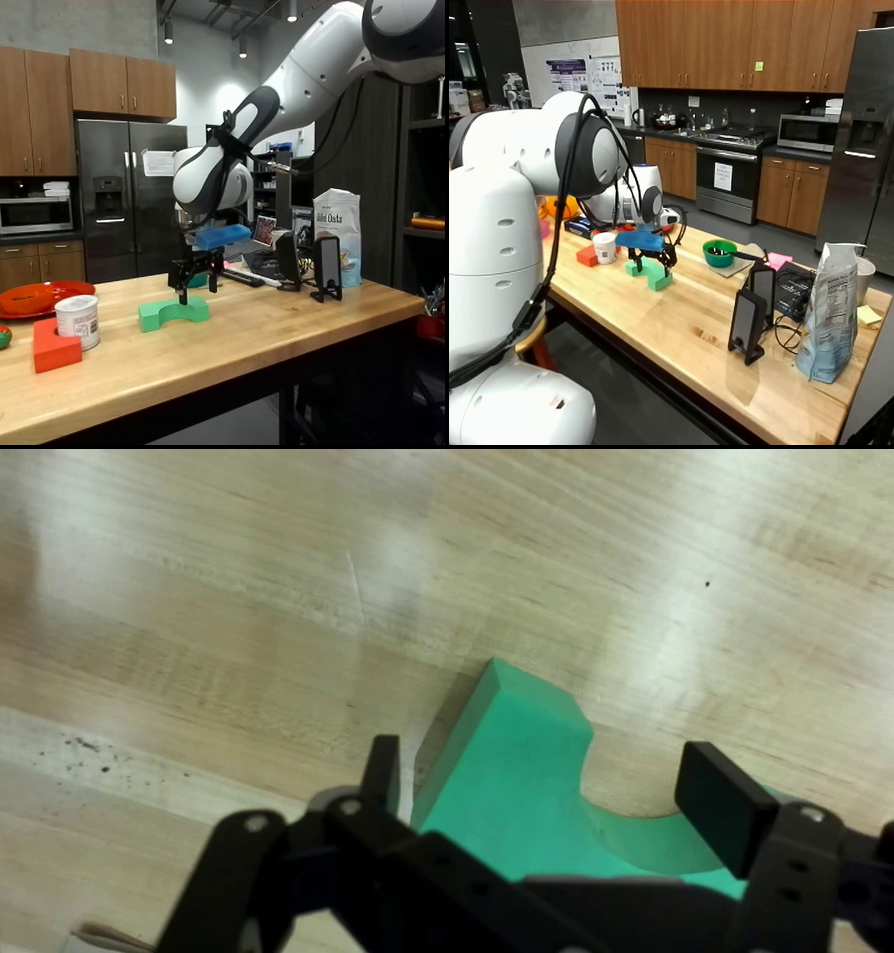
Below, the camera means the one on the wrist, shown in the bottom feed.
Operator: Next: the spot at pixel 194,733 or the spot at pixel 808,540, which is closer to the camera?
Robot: The spot at pixel 808,540.
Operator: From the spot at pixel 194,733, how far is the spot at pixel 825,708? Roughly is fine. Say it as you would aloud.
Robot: Twenty-six centimetres.
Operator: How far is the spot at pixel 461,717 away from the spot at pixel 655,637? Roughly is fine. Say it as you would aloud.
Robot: Eight centimetres.
